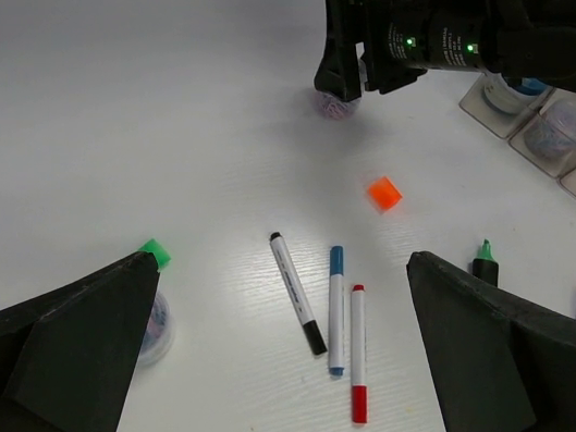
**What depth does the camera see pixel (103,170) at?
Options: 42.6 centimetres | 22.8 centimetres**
42.6 centimetres

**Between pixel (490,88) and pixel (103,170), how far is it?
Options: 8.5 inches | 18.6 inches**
18.6 inches

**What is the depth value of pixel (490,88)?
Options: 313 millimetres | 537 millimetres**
537 millimetres

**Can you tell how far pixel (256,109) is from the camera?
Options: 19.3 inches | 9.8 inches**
19.3 inches

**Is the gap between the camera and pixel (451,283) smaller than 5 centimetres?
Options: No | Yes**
No

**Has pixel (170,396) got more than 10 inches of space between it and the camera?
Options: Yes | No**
Yes

